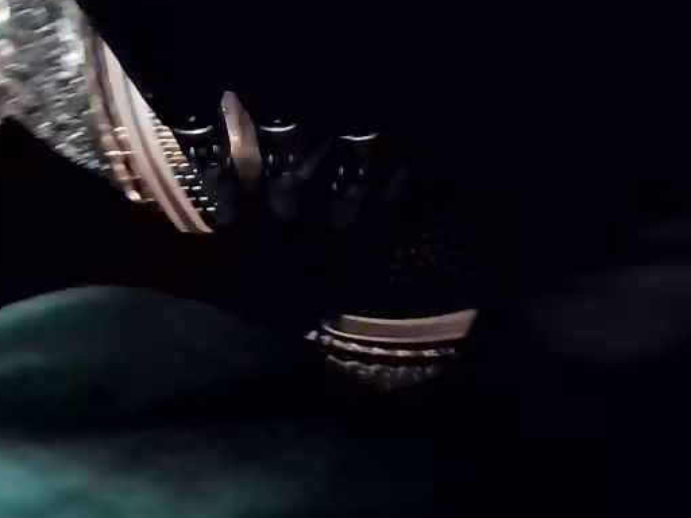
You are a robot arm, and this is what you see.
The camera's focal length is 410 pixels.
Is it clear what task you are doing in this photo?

No, the task isn't clear.

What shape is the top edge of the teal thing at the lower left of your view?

Its top edge is rounded, like a gentle mound.

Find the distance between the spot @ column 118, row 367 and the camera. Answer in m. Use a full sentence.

The spot @ column 118, row 367 has a depth from the camera of 0.055 m.

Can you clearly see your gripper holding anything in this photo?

No, it's too dark to tell.

